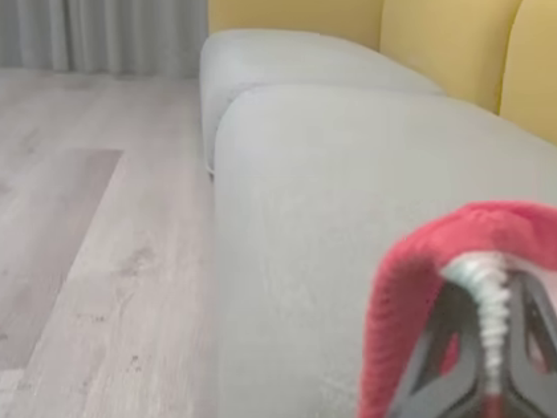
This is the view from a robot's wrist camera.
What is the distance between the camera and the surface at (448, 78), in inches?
67.9in

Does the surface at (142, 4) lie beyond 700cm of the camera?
no

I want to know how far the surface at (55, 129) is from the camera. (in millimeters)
2409mm

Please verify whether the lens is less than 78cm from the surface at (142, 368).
no

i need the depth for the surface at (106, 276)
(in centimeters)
134.9cm

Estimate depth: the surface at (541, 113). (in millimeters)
1246mm

